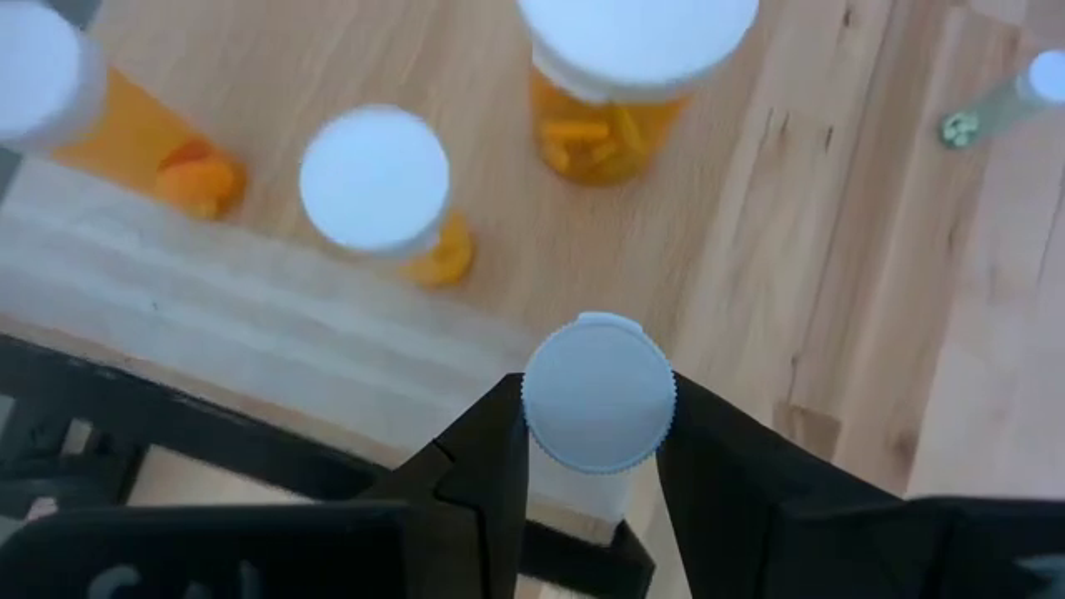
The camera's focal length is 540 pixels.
How far does the bottle located at [84, 118] sit from the white cap located at [596, 383]? A rough figure will do.
11 centimetres

Wider than 1.1 centimetres? I mean the white cap located at [596, 383]. True or false?
True

